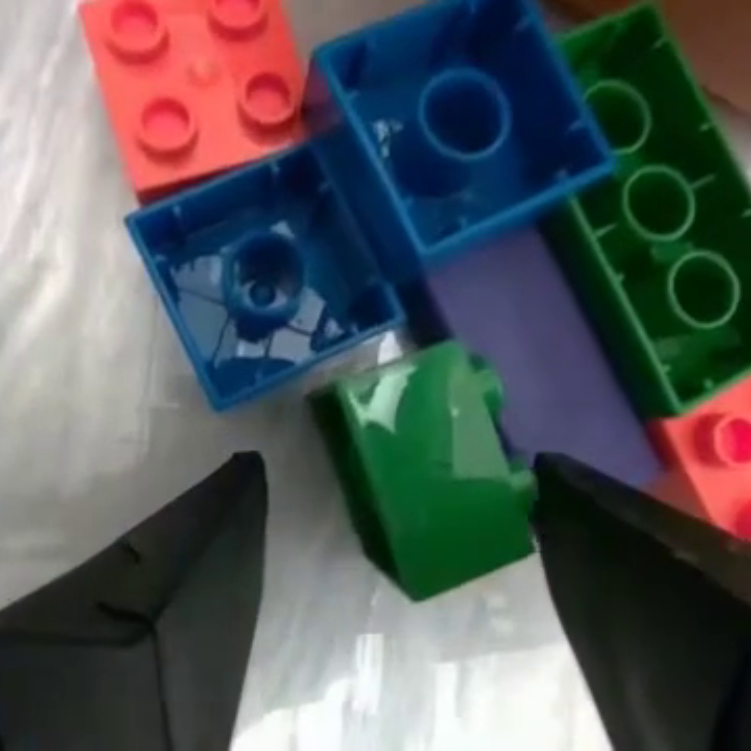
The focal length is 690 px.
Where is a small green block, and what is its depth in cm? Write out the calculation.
Pixel: (428, 476)
Edges: (394, 364), (470, 578)
Apparent span = sqrt((470 - 394)^2 + (578 - 364)^2) = 227 px
Actual span: about 3.2 cm
Depth = focal length * actual span / apparent span = 690 * 3.2 / 227 = 9.7 cm
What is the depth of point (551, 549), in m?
0.098
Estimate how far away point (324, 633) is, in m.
0.122
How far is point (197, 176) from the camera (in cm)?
10.6
